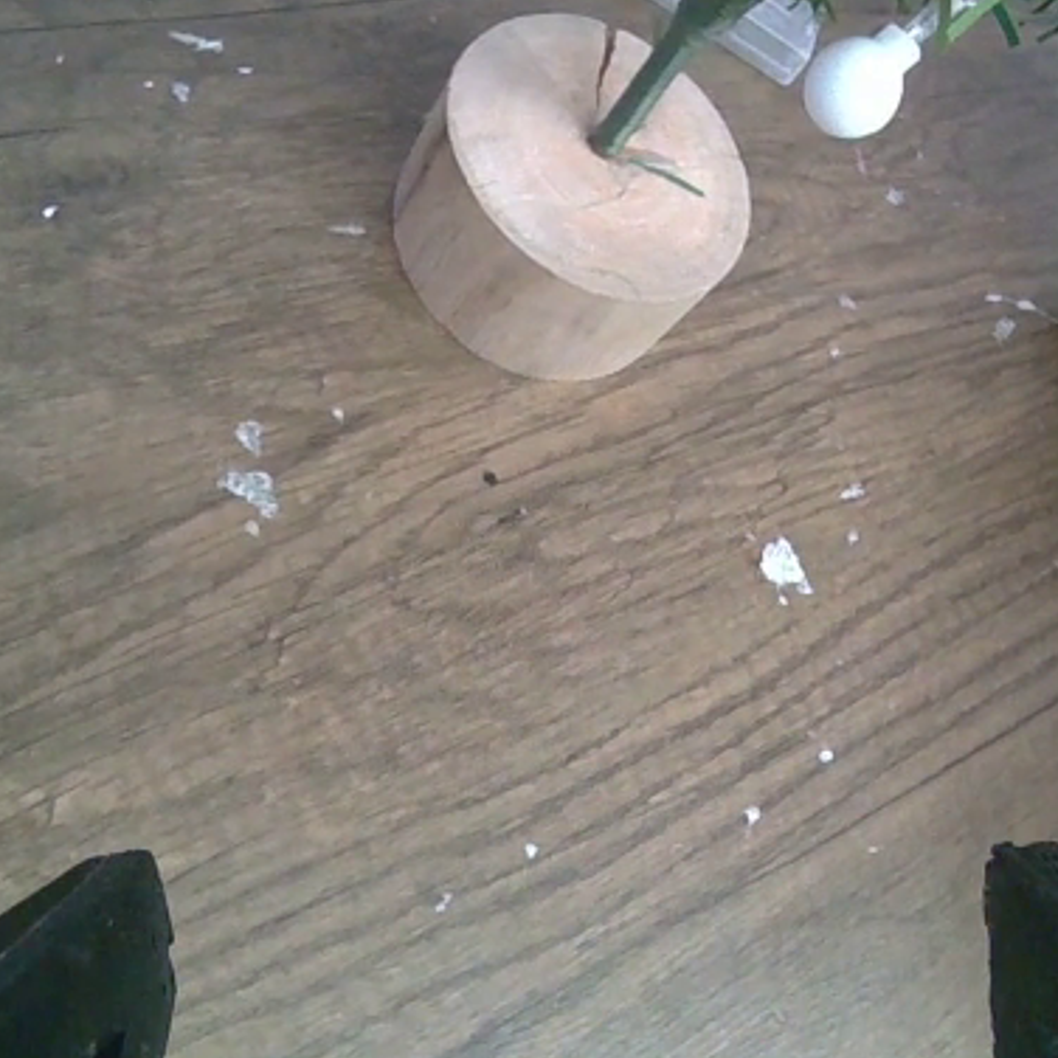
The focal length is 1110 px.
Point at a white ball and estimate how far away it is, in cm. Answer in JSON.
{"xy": [853, 88], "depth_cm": 17.2}
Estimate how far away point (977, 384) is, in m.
0.413
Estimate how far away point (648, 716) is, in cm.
30.8
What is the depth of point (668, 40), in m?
0.268
